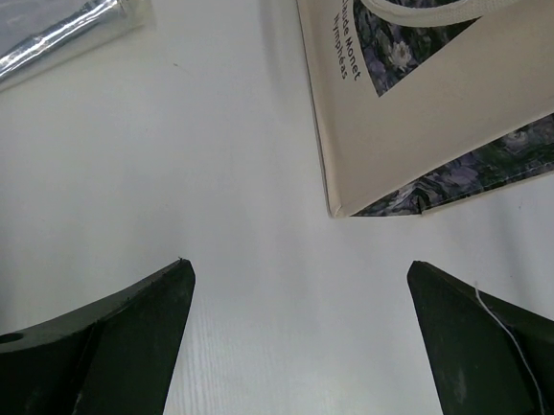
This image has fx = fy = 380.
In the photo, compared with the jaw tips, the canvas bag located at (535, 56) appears higher.
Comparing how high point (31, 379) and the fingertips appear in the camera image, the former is lower.
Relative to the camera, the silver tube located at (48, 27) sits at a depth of 29.0 cm.
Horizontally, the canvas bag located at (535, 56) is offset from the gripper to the right.
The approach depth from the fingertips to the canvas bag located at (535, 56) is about 15.7 cm.
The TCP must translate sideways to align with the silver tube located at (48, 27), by 20.4 cm left.
